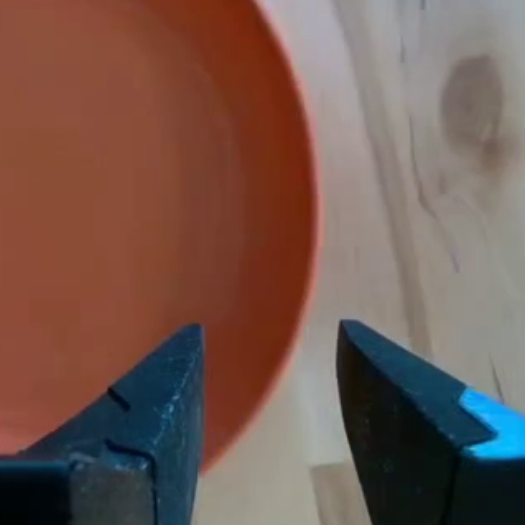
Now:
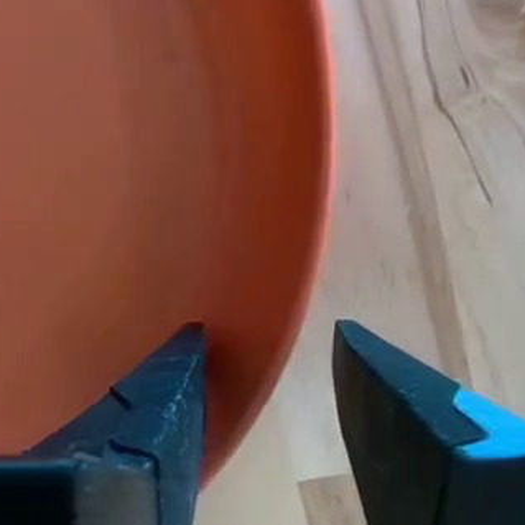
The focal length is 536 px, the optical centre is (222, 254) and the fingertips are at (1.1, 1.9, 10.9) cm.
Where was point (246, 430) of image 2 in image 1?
[254, 417]
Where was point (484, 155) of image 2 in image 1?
[454, 237]
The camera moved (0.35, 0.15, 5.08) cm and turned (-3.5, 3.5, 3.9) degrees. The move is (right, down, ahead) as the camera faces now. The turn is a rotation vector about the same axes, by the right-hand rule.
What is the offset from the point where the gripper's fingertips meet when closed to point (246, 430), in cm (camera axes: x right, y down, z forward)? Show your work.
In image 1: (254, 417)
Lens distortion: small
Without the rotation = (254, 417) rotated by (3.5, -3.5, -3.9) degrees = (231, 380)
Disparity in y = 380 - 430 = -50 px
Pixels from centre = 380 - 254 = 126 px
Depth = (focal length · move down - pixels from centre · move ahead) / disparity = (536 · 0.15 - 126 · 5.08) / (-50) = (80.4 - 640.08) / (-50) = -559.68 / (-50) = 11.2 cm
Right of the camera = (x - centre x) · depth / focal length = (246 - 222) · 11.2 / 536 = 0.5 cm
Down from the camera = (y - centre y) · depth / focal length = (430 - 254) · 11.2 / 536 = 3.7 cm
From the fingertips = (right, down, depth) - fingertips = (0.5, 3.7, 11.2) - (1.1, 1.9, 10.9) = (-0.6, 1.8, 0.3) cm
If I closed now, would that point be between the fingertips? no
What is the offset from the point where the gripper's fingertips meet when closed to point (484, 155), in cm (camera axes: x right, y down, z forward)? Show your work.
In image 1: (454, 237)
Lens distortion: small
Without the rotation = (454, 237) rotated by (3.5, -3.5, -3.9) degrees = (414, 191)
Disparity in x = 414 - 484 = -70 px
Pixels from centre = 414 - 222 = 192 px
Depth = (focal length · move right - pixels from centre · move ahead) / disparity = (536 · 0.35 - 192 · 5.08) / (-70) = (187.6 - 975.36) / (-70) = -787.76 / (-70) = 11.3 cm
Right of the camera = (x - centre x) · depth / focal length = (484 - 222) · 11.3 / 536 = 5.5 cm
Down from the camera = (y - centre y) · depth / focal length = (155 - 254) · 11.3 / 536 = -2.1 cm
From the fingertips = (right, down, depth) - fingertips = (5.5, -2.1, 11.3) - (1.1, 1.9, 10.9) = (4.4, -4.0, 0.4) cm
If I closed now, would that point be between the fingertips? no
